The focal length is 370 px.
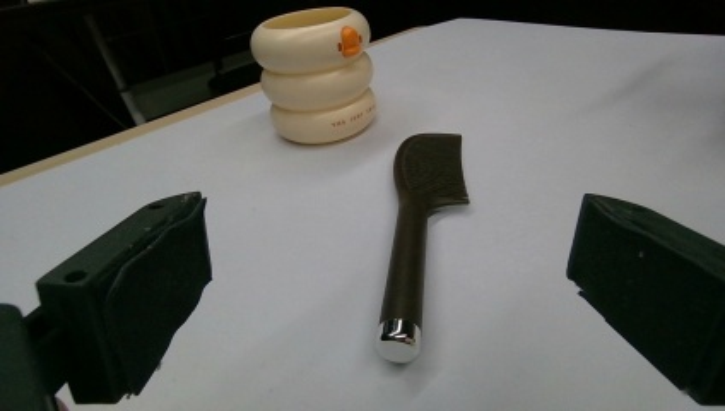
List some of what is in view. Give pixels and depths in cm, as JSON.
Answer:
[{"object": "cream ringed cup", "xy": [317, 77], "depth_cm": 29.6}, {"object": "dark olive-brown comb", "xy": [423, 213], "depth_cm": 22.1}]

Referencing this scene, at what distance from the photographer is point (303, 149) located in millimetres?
327

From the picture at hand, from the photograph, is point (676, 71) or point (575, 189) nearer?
point (575, 189)

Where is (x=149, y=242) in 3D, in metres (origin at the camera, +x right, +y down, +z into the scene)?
(-0.041, 0.007, 0.071)

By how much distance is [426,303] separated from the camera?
0.182m

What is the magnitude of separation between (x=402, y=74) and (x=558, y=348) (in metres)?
0.379

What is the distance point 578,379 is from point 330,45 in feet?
0.851

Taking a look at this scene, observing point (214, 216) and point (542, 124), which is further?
point (542, 124)

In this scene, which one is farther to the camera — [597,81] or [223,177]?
[597,81]

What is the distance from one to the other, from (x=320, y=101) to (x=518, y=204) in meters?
0.173

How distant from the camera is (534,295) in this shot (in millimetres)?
179

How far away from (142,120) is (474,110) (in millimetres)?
1567

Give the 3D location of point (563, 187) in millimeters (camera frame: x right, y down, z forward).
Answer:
(135, -11, 245)

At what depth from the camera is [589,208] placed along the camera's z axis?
0.269 feet

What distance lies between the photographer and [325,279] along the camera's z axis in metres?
0.202

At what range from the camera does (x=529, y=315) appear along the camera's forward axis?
0.560ft

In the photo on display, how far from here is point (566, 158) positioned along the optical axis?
27.2 centimetres

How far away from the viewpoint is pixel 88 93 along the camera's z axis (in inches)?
58.15
